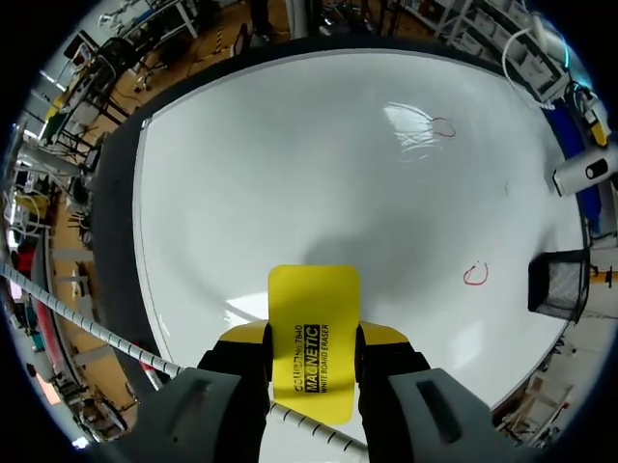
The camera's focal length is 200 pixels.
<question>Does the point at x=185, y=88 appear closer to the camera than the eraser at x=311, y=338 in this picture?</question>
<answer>No</answer>
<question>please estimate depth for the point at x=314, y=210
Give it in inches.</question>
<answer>~6.6 in</answer>
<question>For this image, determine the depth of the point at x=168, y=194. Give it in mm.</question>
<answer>~176 mm</answer>
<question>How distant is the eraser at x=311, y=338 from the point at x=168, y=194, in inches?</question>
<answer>~7.9 in</answer>
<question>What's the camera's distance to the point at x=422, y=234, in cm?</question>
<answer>~16.3 cm</answer>
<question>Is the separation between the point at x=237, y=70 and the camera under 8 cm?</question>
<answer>No</answer>
